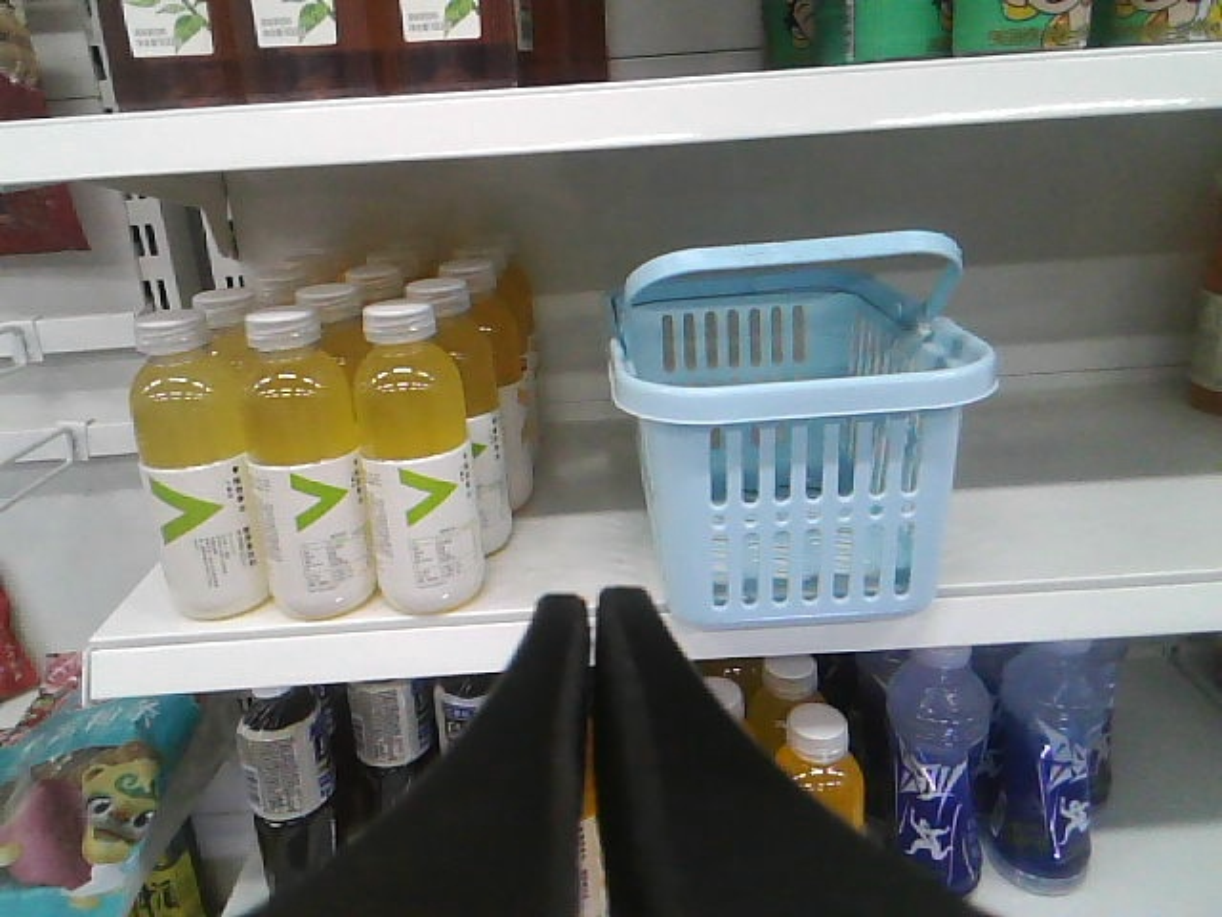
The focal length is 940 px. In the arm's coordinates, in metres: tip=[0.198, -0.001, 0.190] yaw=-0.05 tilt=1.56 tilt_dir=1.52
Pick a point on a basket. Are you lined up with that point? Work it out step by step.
Basket: at (783, 497)
Spot straight below the gripper: below the image
Offset right in the image ≈ 0.102 m
Offset up in the image ≈ 0.341 m
Image right, in the arm's axes = (cos(yaw), sin(yaw)) = (cos(-0.05), sin(-0.05)) = (0.999, -0.050)
Image up, in the arm's axes = (-sin(yaw), cos(yaw)) = (0.050, 0.999)
Move = offset right * image right + offset up * image up = 0.102 * (0.999, -0.050) + 0.341 * (0.050, 0.999) = (0.119, 0.336) m
Target = tip + move = (0.198, -0.001) + (0.119, 0.336) = (0.317, 0.335) m
Length of the move = sqrt(0.119^2 + 0.336^2) = 0.356 m
Lined up (within 0.02 m)? 0.356 >= 0.02, so no
